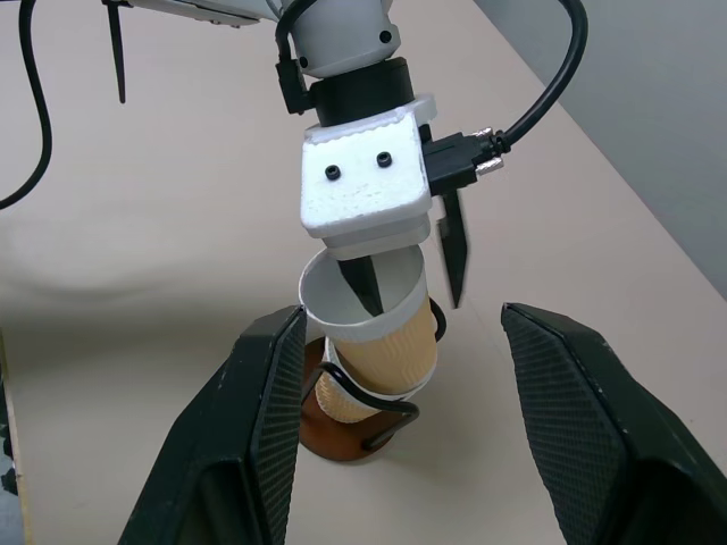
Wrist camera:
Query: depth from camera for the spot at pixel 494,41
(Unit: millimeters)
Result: Roughly 775 mm
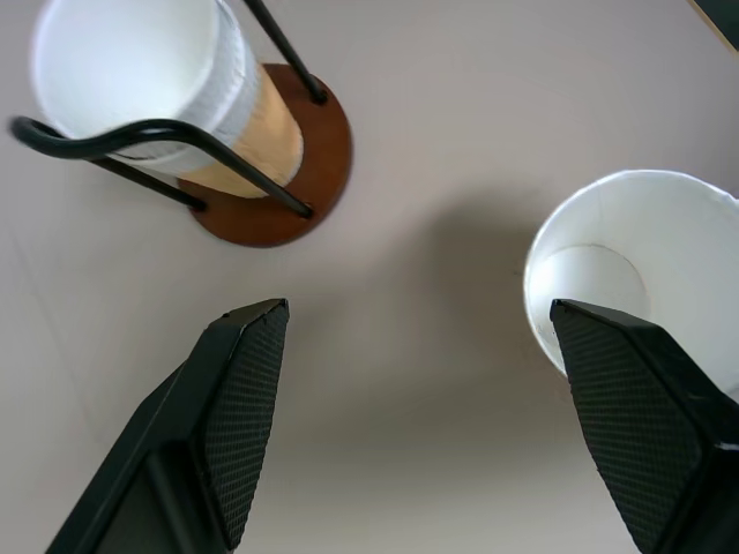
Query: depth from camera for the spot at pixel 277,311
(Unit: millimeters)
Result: Roughly 98 mm
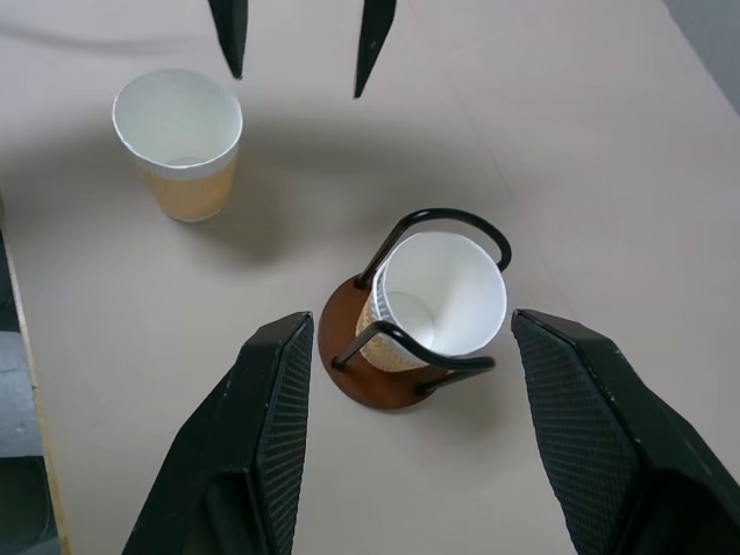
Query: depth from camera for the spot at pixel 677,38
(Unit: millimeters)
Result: Roughly 590 mm
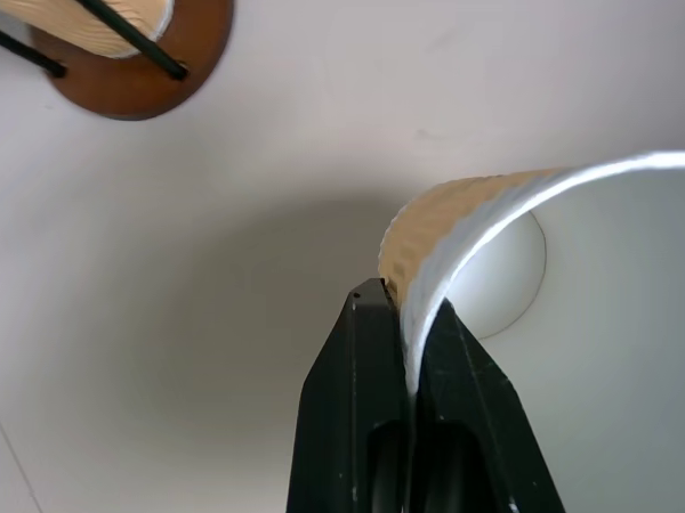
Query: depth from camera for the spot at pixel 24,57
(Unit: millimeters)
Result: Roughly 205 mm
